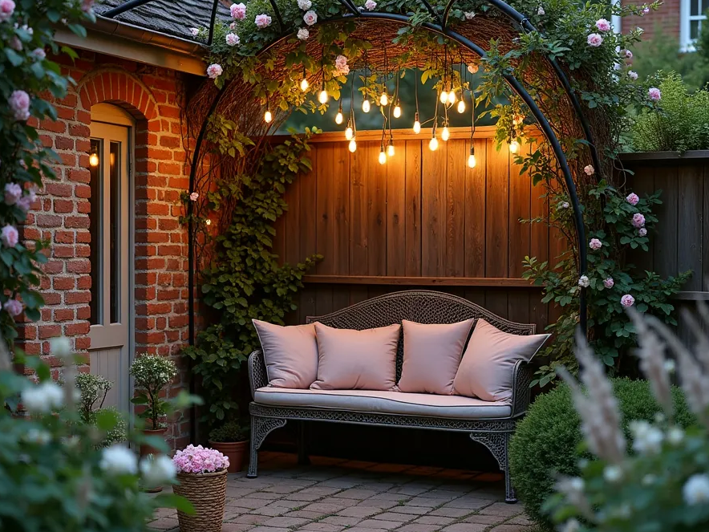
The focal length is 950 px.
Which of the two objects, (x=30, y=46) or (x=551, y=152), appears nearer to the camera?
(x=30, y=46)

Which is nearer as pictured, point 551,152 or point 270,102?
point 551,152

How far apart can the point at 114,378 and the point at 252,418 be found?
2.95 feet

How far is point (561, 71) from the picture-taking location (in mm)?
5036

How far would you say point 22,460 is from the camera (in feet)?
6.28

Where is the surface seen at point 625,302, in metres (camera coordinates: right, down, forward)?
(1.45, 0.20, 5.08)

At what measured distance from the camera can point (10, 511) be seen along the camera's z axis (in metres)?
1.61

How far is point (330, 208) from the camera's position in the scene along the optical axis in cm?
671

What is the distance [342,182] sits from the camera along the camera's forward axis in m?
6.66

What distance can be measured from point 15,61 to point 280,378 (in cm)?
329

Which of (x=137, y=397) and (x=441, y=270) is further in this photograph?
(x=441, y=270)

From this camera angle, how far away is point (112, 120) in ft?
18.4

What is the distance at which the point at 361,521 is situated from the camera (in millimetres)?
4817

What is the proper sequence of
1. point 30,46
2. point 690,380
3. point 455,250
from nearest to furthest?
point 690,380 → point 30,46 → point 455,250

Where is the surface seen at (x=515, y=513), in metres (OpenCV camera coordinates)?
(0.85, 1.31, 5.03)

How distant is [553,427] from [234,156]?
124 inches

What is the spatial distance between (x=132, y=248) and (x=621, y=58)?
3077 mm

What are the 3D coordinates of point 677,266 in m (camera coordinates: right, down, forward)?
(1.81, 0.00, 5.33)

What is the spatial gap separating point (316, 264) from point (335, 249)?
19 centimetres

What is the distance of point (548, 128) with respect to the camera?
5031mm

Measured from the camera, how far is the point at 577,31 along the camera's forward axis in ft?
16.5

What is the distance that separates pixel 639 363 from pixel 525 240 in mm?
1168

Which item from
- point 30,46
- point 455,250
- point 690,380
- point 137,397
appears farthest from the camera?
point 455,250
